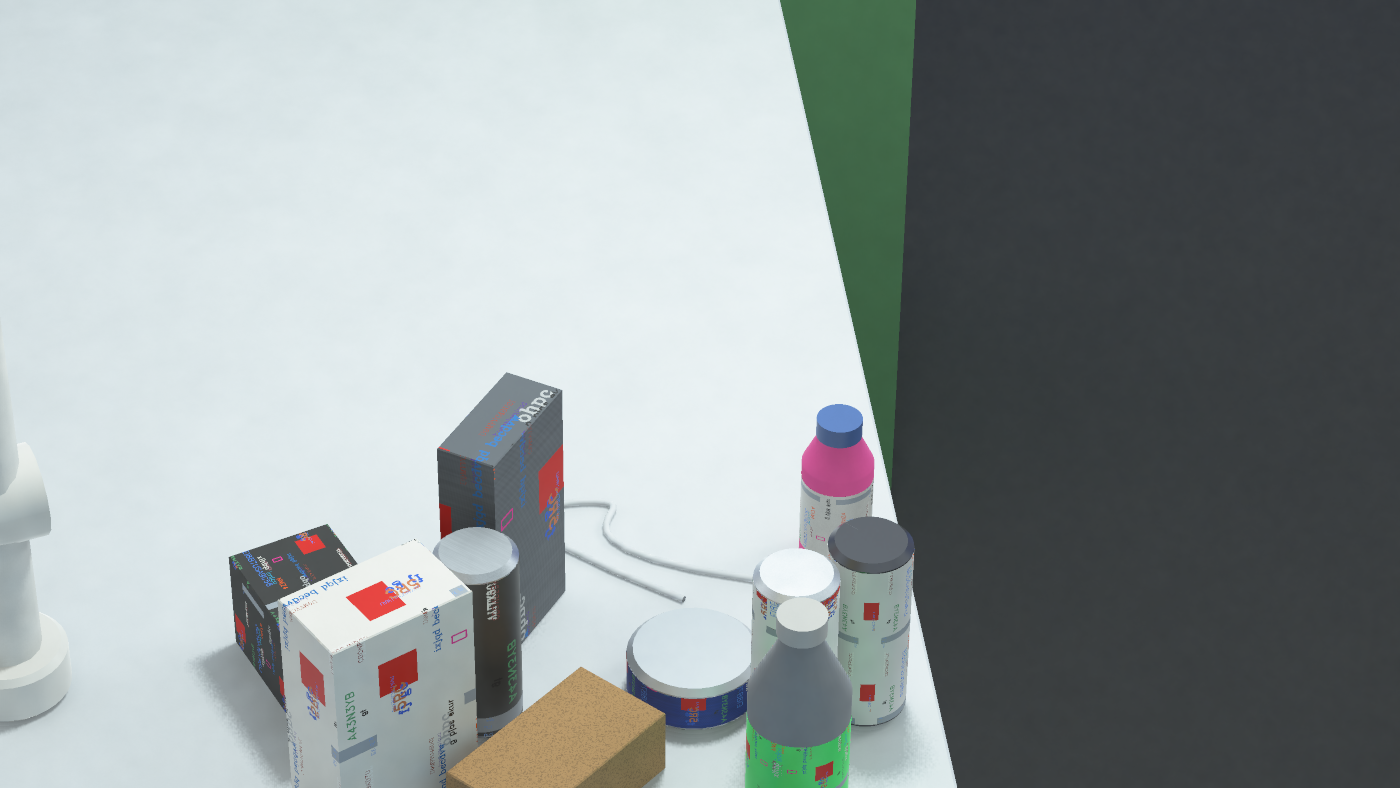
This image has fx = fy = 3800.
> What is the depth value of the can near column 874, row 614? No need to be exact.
2.3 m.
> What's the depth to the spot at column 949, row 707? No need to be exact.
3.6 m.
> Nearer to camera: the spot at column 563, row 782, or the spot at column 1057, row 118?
The spot at column 563, row 782.
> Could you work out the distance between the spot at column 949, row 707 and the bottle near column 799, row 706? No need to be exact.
1.5 m.
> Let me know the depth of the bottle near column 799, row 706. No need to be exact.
2.2 m.
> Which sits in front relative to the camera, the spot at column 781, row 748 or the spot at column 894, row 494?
The spot at column 781, row 748.
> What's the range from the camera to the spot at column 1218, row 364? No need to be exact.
4.1 m.
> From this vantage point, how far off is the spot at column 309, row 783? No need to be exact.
2.3 m.
